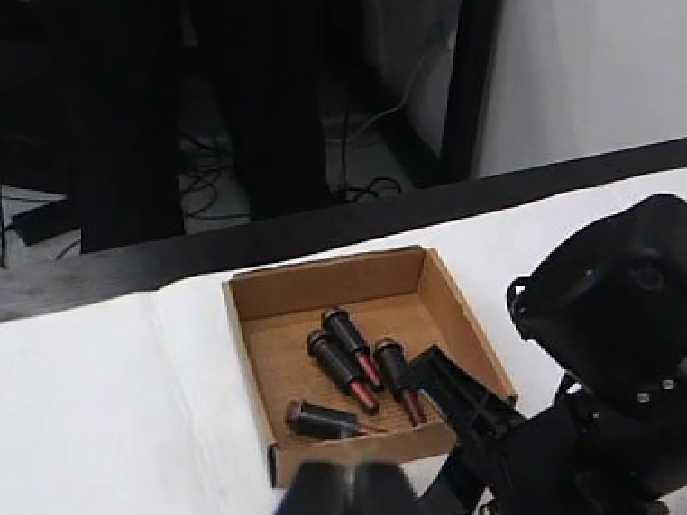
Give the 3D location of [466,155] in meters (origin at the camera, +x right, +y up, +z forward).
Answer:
(0.248, 0.206, 1.808)

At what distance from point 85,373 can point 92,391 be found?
0.059 feet

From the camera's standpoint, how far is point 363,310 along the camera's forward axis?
2.088ft

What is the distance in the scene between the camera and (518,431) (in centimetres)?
39.5

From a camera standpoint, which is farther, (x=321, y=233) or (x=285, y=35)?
(x=285, y=35)

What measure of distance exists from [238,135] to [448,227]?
2.392 ft

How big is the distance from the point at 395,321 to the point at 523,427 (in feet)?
0.789

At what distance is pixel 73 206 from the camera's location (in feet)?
6.110

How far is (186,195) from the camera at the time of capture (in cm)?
192.6

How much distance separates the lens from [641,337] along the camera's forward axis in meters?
0.335

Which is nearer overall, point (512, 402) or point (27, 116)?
point (512, 402)

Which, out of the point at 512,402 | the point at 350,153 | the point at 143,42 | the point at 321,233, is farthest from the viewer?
the point at 350,153

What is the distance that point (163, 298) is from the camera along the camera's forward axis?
0.646m

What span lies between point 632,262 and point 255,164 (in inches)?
44.33

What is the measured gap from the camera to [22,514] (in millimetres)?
501

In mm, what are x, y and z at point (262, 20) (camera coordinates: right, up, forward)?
(-111, 324, 1232)

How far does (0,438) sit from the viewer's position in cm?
54.3

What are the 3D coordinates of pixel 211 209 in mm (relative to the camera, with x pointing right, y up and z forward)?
(-279, 101, 1885)

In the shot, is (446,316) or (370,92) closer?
(446,316)

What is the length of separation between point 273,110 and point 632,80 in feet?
1.706

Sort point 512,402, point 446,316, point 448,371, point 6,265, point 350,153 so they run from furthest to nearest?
point 350,153, point 6,265, point 446,316, point 512,402, point 448,371

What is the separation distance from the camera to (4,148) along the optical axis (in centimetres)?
188.3

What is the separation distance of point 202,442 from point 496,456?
217 millimetres
